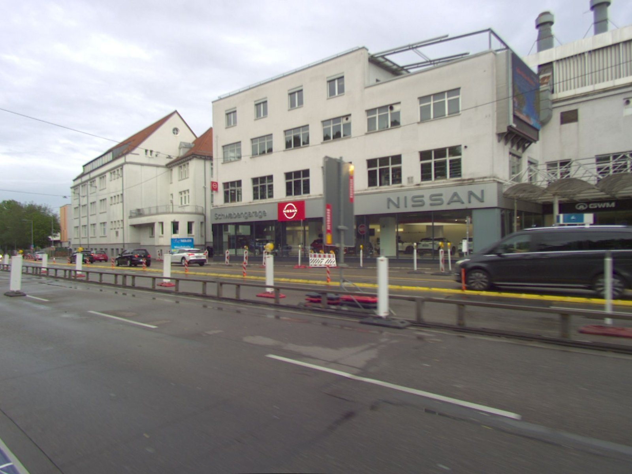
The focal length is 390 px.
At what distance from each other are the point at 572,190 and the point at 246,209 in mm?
26534

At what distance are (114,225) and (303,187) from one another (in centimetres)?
3526

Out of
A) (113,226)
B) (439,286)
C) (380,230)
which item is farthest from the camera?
(113,226)

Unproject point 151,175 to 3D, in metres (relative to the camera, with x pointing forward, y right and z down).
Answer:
(56.40, -24.38, -8.77)

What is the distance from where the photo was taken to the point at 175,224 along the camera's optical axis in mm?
48213

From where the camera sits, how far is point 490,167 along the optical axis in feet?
86.6

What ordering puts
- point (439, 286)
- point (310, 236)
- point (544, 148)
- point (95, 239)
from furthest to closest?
1. point (95, 239)
2. point (310, 236)
3. point (544, 148)
4. point (439, 286)

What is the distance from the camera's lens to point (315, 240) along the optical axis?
39.7m

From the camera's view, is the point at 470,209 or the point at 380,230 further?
the point at 380,230

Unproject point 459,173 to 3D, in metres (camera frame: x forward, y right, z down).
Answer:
(28.70, 10.07, -4.33)

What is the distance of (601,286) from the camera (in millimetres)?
11055

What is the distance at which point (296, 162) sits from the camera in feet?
116

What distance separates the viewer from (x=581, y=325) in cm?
1121

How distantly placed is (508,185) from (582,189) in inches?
250

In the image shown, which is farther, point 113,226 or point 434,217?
point 113,226

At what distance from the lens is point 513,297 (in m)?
11.4

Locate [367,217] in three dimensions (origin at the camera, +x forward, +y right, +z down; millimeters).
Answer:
(31604, 4026, -1514)

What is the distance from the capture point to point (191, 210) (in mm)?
52435

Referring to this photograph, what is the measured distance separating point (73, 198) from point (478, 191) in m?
76.9

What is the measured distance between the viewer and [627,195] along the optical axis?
94.6ft

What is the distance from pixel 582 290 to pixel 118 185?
58.7 metres

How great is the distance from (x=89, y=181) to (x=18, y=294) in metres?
64.3
